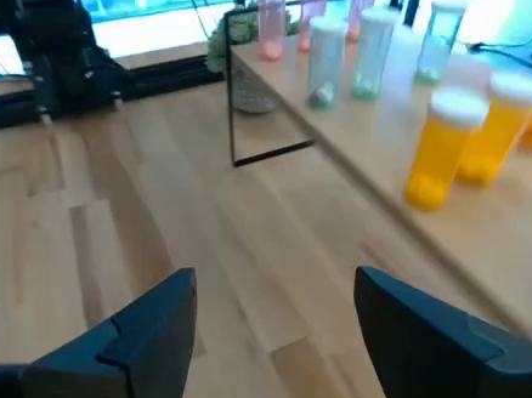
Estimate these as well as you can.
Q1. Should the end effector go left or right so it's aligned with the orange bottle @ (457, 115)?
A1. The orange bottle @ (457, 115) is positioned to the gripper's right.

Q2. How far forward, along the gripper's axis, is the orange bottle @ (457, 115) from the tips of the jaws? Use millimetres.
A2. The gripper's remaining advance to be level with the orange bottle @ (457, 115) is 88 millimetres.

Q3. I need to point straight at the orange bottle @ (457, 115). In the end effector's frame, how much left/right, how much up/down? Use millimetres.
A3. To line the gripper up with the orange bottle @ (457, 115) in its own frame, it should move 87 millimetres right and 35 millimetres up.

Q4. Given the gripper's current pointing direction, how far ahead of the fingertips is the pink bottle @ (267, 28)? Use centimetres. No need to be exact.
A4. The forward offset of the pink bottle @ (267, 28) from the gripper's fingertips along the gripper's pointing direction is 30 centimetres.

